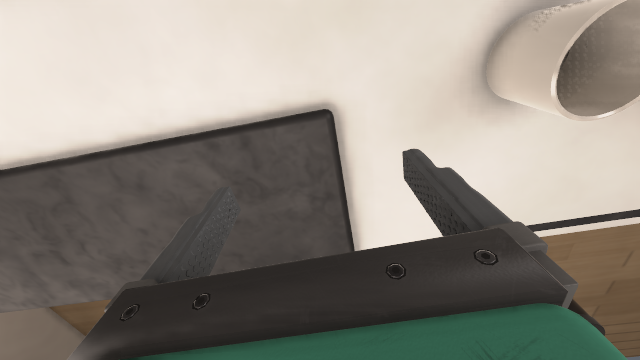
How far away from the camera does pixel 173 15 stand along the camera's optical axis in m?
0.24

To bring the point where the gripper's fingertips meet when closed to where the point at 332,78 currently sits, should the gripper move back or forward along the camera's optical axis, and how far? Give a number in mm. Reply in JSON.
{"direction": "forward", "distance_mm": 114}

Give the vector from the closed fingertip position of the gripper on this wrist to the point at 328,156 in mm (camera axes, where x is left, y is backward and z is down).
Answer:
(-13, -137, -31)

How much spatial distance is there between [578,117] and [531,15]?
0.357 feet

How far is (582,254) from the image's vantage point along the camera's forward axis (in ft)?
4.75

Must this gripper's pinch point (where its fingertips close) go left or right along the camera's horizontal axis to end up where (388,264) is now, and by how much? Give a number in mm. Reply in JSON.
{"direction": "right", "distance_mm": 19}

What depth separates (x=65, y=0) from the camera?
0.762ft

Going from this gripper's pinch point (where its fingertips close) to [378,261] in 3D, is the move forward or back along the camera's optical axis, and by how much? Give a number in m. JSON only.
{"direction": "back", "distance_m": 0.093}

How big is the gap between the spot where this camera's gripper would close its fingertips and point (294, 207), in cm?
18.2

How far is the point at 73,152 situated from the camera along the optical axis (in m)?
0.31

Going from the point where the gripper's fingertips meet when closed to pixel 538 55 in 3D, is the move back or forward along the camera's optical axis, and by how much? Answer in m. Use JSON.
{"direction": "forward", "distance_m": 0.041}

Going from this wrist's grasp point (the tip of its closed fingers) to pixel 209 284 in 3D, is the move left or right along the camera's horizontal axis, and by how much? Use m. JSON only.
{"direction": "left", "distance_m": 0.029}

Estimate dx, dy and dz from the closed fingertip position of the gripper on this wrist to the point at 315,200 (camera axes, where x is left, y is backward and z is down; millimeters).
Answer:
(4, -169, 27)

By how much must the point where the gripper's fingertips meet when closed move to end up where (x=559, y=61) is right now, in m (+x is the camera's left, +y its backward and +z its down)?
(-0.183, -0.024, -0.091)

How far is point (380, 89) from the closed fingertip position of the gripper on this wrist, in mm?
176

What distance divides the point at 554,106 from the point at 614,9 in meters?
0.09

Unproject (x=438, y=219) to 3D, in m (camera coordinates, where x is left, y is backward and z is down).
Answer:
(-0.053, -0.106, 0.018)

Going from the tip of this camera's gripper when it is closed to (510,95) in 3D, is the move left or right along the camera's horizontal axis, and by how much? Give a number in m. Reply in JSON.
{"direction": "right", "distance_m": 0.199}

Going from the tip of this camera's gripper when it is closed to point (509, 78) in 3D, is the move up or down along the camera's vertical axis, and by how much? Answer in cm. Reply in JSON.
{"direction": "up", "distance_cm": 10.0}

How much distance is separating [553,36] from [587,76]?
0.09 meters
